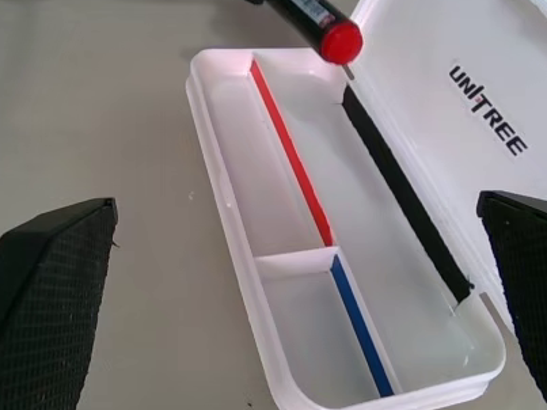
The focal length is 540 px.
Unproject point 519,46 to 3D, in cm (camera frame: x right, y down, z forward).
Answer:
(10.0, -6.5, 21.6)

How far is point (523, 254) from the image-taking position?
3.52 inches

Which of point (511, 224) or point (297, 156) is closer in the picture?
point (511, 224)

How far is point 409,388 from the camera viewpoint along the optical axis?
0.197 meters

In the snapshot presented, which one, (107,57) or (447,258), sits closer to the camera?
(447,258)

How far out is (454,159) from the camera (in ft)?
0.793

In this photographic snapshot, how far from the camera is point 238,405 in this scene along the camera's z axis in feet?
0.623

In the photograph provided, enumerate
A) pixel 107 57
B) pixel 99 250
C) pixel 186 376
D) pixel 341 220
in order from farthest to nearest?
pixel 107 57
pixel 341 220
pixel 186 376
pixel 99 250

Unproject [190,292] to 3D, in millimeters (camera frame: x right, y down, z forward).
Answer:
(-33, 35, 215)

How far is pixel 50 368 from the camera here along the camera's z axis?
0.071 m

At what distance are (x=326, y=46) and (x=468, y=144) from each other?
76mm

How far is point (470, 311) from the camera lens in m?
0.218

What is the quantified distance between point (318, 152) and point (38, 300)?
216mm

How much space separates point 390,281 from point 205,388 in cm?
8.8

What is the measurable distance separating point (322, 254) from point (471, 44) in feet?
0.382

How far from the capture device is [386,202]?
256 mm

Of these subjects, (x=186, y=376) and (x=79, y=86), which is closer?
(x=186, y=376)

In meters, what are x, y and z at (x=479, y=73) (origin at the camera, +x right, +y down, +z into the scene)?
(0.090, -0.057, 0.232)

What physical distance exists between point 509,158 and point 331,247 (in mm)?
82

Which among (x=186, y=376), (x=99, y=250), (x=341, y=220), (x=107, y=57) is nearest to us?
(x=99, y=250)

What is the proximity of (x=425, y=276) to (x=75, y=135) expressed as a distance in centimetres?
17.9

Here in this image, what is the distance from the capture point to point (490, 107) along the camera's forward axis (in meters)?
0.227

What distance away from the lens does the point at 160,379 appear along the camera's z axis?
0.625ft
